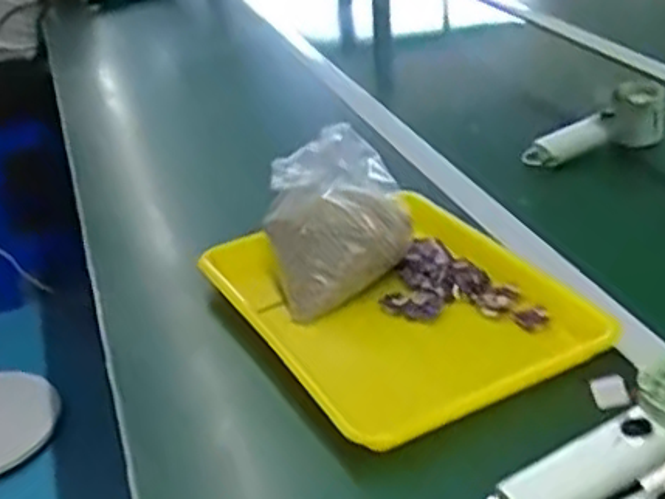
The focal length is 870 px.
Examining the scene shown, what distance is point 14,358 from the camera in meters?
1.957

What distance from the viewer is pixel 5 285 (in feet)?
6.389

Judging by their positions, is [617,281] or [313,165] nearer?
[313,165]

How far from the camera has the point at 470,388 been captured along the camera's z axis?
0.644m

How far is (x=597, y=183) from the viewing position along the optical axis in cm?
102.1

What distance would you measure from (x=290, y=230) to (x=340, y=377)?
6.99 inches

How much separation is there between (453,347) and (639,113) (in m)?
0.512

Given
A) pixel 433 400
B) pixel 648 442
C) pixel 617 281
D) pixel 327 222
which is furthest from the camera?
pixel 617 281

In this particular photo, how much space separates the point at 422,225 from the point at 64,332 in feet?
4.259

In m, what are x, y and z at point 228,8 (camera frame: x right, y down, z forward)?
(-0.302, -0.700, 2.535)

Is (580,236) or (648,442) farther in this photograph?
(580,236)

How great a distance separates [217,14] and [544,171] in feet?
5.719

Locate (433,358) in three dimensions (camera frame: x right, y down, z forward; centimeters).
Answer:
(8.0, 8.6, 69.0)

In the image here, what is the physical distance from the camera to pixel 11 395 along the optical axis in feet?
5.970

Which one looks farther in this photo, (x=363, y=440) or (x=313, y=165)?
(x=313, y=165)

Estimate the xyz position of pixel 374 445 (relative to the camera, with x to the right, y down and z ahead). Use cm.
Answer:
(3.0, 14.0, 62.2)

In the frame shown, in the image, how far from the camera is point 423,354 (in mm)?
700

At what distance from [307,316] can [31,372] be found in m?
1.369

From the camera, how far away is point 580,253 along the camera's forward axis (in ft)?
3.248

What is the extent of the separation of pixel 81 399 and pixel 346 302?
3.832 ft

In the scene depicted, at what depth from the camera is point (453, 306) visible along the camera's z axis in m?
0.768

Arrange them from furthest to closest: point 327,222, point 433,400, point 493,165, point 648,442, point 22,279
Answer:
point 22,279 > point 493,165 > point 327,222 > point 433,400 > point 648,442

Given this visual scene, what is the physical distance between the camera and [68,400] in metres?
1.820
